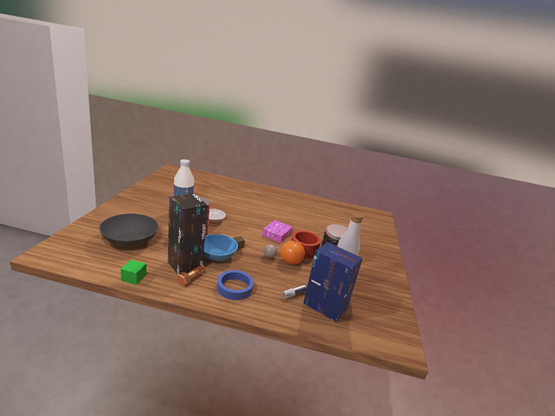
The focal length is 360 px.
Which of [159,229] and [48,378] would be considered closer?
[159,229]

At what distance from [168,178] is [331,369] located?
43.61 inches

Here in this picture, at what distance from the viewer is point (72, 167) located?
6.654ft

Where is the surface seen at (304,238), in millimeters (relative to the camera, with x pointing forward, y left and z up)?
(1220, -90, -102)

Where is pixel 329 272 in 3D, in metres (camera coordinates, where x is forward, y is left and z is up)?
(0.879, -0.126, -0.158)

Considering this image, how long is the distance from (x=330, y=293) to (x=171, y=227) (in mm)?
450

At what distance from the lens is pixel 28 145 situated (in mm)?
1954

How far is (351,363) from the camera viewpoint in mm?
1663

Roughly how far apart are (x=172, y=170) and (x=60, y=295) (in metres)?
0.845

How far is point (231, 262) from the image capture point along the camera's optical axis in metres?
1.072

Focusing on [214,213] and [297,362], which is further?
[297,362]

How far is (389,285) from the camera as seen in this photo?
3.580 ft

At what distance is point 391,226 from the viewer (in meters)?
1.467

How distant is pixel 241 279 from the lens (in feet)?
3.277

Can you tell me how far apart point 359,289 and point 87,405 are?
42.14 inches

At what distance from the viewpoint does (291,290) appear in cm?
96.4

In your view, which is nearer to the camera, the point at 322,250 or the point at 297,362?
the point at 322,250
